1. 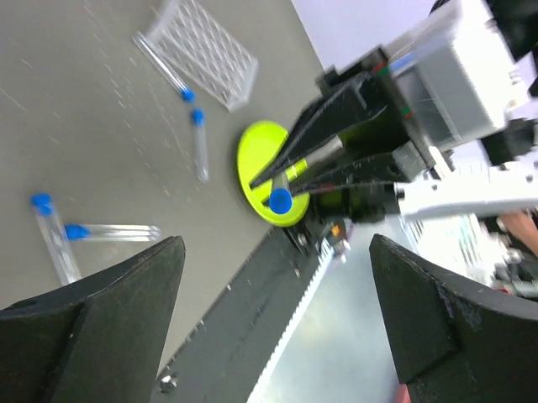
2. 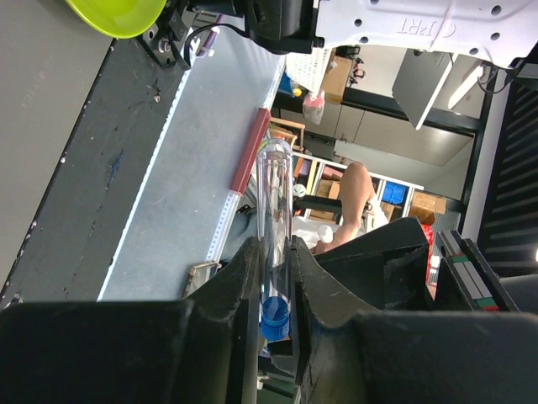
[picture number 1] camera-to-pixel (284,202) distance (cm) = 18
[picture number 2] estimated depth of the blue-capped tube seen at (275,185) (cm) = 11
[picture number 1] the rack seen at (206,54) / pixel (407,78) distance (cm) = 37
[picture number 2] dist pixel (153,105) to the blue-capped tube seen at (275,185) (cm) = 29
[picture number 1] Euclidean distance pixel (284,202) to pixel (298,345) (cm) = 36
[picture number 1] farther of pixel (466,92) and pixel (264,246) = pixel (264,246)
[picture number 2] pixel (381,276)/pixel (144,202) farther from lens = pixel (144,202)
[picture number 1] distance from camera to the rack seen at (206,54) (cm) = 43
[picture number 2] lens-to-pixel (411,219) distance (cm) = 17
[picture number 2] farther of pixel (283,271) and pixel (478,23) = pixel (478,23)
